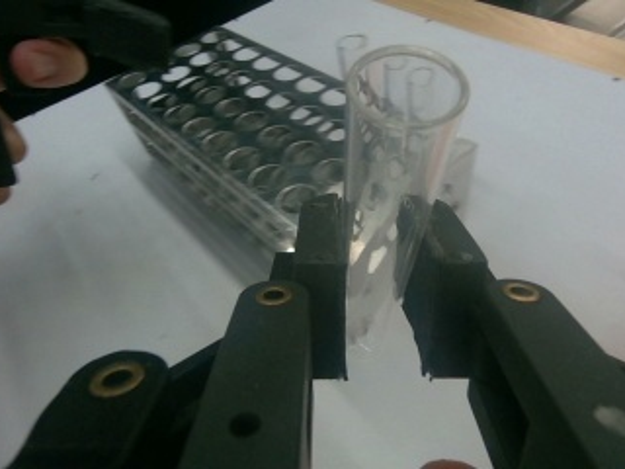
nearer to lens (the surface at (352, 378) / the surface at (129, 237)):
surface at (352, 378)
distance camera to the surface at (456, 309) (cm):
7.9
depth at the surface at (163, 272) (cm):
28.6
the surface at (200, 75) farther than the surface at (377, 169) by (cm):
22.5
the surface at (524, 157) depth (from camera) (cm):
29.5
